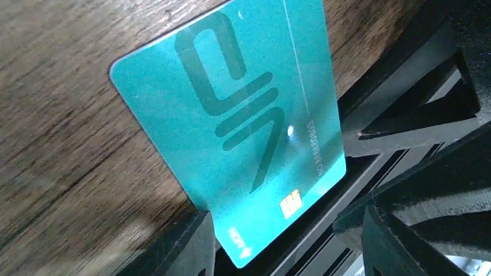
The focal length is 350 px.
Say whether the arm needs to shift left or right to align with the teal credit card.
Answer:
Left
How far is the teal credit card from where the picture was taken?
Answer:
8 cm
